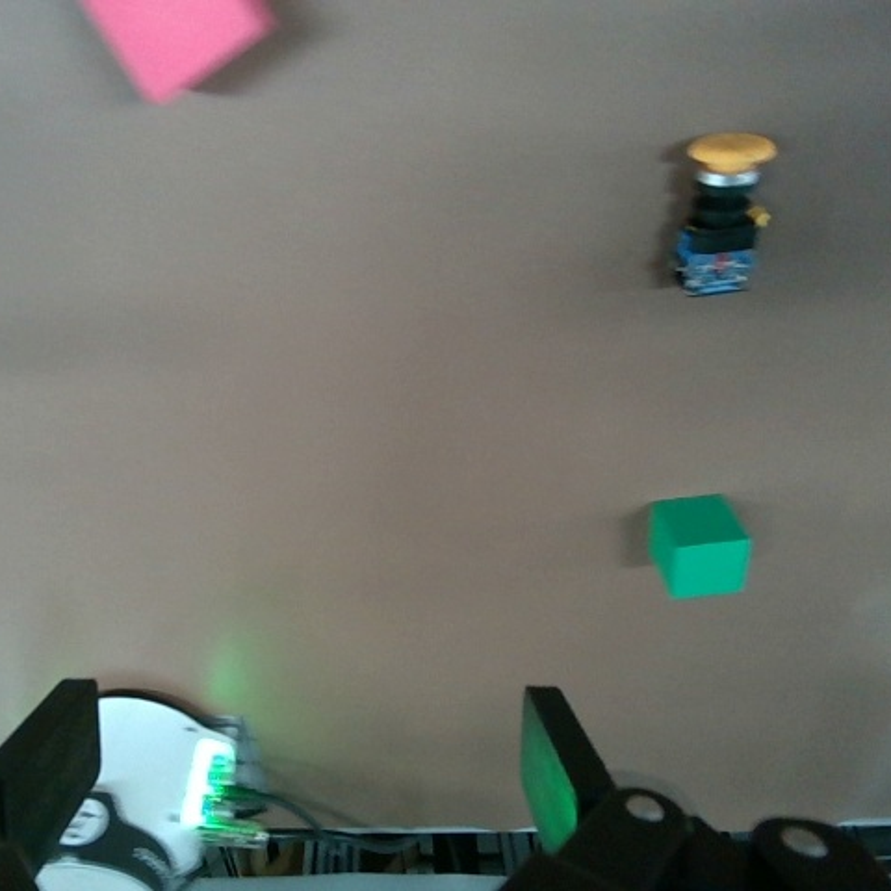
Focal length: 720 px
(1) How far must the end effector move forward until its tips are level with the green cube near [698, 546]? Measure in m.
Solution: 0.313 meters
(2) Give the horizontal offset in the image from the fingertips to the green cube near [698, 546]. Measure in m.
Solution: Right 0.238 meters
